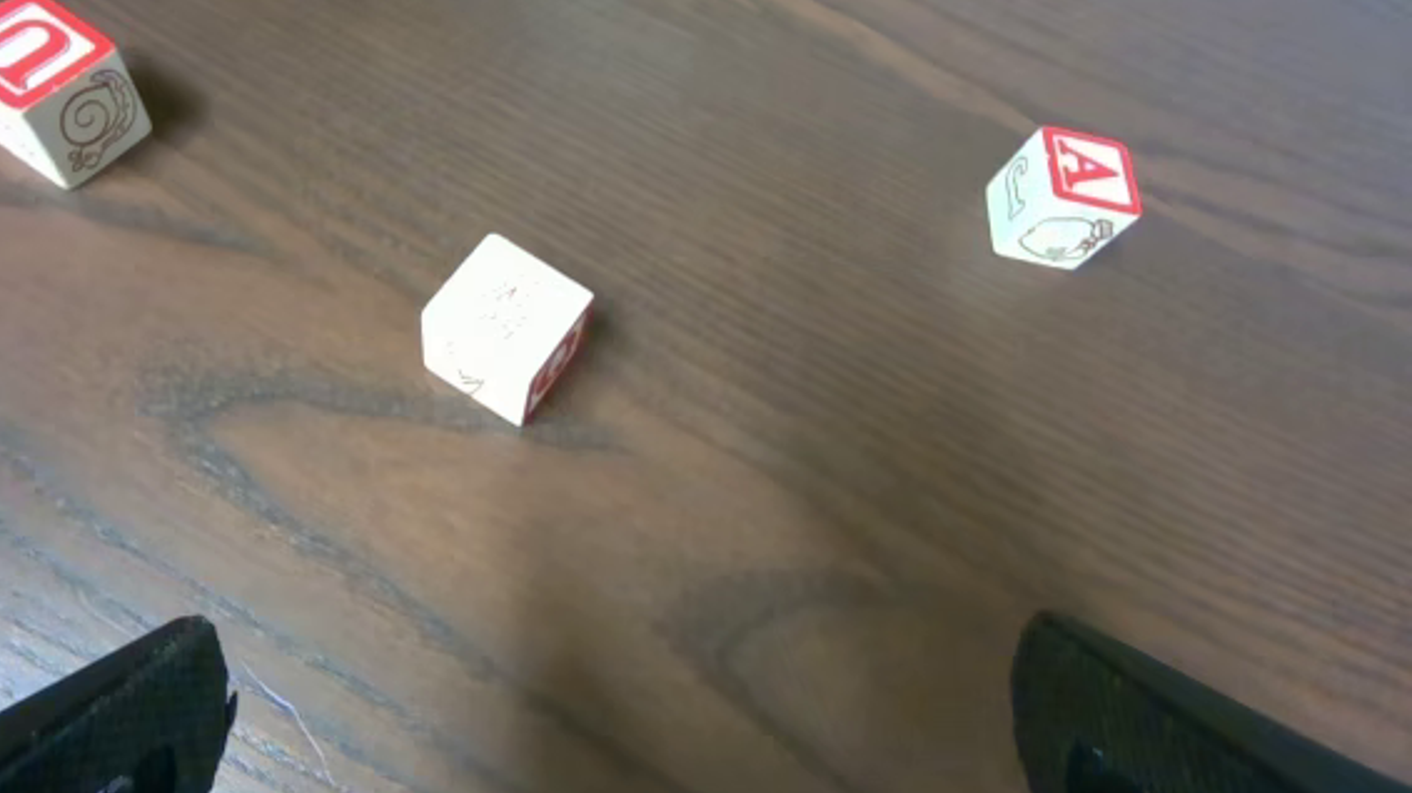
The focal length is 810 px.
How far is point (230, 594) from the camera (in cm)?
17.9
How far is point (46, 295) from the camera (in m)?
0.201
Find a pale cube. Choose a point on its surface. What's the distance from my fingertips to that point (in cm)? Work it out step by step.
Where the fingertips would meet: pixel (604, 680), depth ≈ 9.5 cm
Pale cube: pixel (1059, 195), depth ≈ 23.9 cm
Ahead = object depth - fingertip depth = 23.9 - 9.5 = 14.4 cm
Right of the fingertips ≈ 13.5 cm
Down from the fingertips ≈ -9.1 cm
Total distance = √(ahead² + right² + down²) = √(14.4² + 13.5² + (-9.1)²) = 21.7 cm
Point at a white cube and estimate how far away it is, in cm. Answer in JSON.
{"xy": [33, 71], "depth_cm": 19.4}
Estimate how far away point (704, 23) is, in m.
0.285
